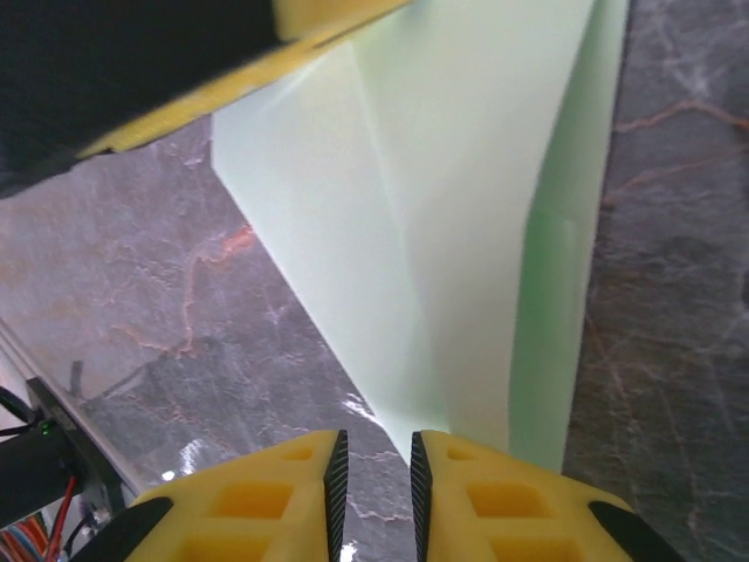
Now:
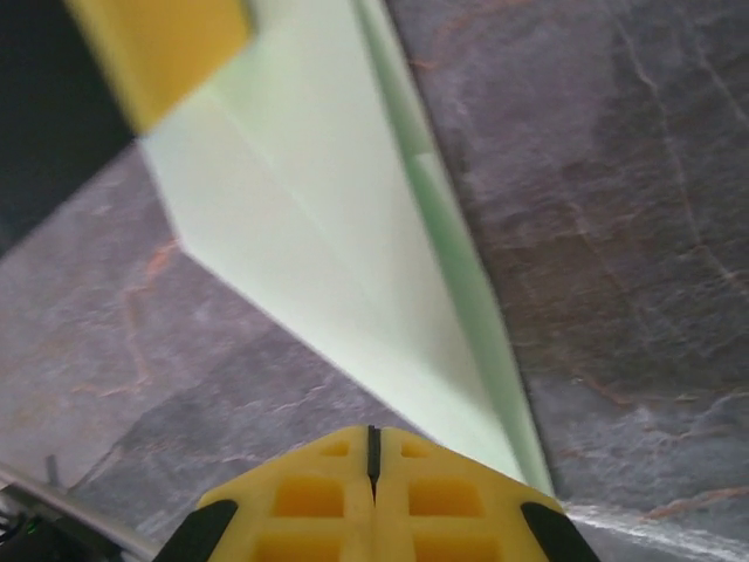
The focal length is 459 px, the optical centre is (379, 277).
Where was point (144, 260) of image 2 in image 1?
[225, 233]
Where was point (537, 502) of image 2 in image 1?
on the gripper
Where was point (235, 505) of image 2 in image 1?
on the gripper
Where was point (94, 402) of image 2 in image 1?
[130, 346]
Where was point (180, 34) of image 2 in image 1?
out of view
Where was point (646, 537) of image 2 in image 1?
out of view
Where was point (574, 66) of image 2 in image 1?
out of view
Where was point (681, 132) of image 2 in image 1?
out of view
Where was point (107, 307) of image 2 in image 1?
[169, 263]
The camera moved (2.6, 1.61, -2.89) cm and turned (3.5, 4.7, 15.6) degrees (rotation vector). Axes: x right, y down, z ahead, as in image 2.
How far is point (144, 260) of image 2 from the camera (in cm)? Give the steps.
In image 1: (225, 233)
Lens distortion: small
With the camera's turn undone = (225, 233) rotated by (-3.5, -4.7, -15.6) degrees = (180, 309)
Disparity in y = 309 − 260 = 49 px
Pixels from centre = 309 − 277 = 32 px
Depth = (focal length × move down − pixels from centre × move ahead) / disparity = (459 × 1.61 − 32 × (-2.89)) / 49 = (738.99 − (-92.48)) / 49 = 831.47 / 49 = 17.0 cm
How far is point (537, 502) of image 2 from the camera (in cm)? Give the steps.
In image 1: it moves with the camera, so can't triangulate
Estimated depth ≈ 6.2 cm
